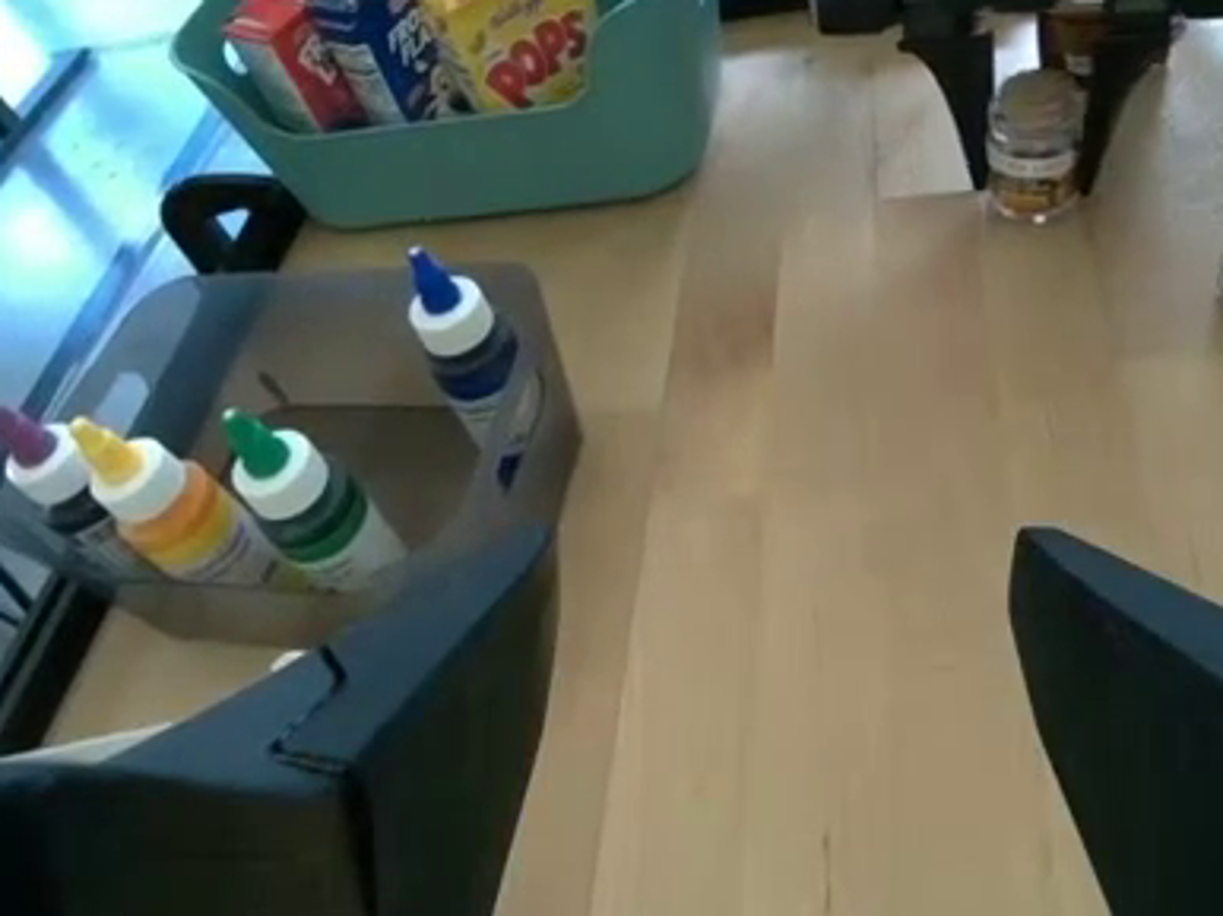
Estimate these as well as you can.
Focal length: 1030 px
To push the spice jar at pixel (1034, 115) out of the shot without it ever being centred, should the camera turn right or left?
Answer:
left
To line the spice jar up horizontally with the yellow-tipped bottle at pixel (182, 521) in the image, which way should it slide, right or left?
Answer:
left
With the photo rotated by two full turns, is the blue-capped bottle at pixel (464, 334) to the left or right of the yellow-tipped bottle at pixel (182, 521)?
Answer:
right
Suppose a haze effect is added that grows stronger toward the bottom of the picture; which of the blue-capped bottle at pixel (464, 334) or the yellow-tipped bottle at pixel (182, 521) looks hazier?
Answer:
the yellow-tipped bottle
